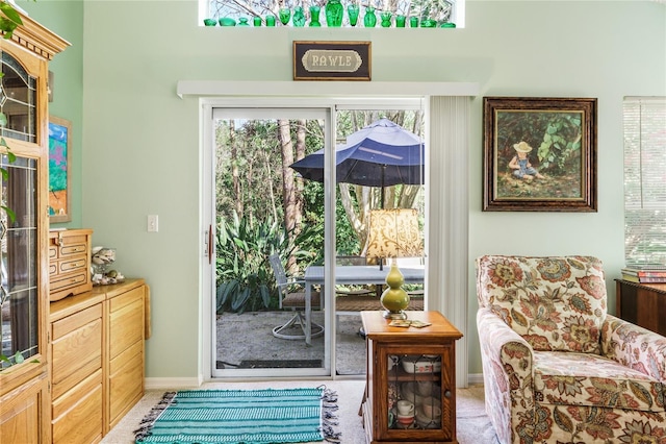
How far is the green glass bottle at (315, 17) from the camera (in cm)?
315.1
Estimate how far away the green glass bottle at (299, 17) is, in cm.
316.4
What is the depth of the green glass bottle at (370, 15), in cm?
315.6
